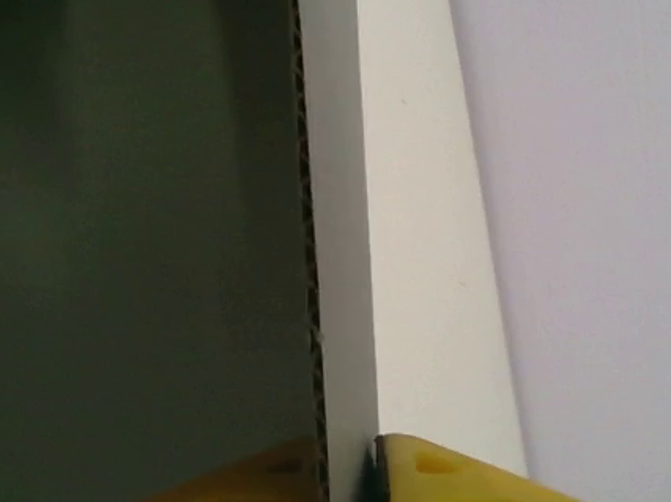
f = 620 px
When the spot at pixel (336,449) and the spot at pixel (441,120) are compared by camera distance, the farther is the spot at pixel (441,120).
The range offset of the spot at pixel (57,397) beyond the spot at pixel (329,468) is 7 centimeters.
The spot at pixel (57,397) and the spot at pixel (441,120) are 33 centimeters apart.
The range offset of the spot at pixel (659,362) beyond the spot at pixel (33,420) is 33 centimeters.
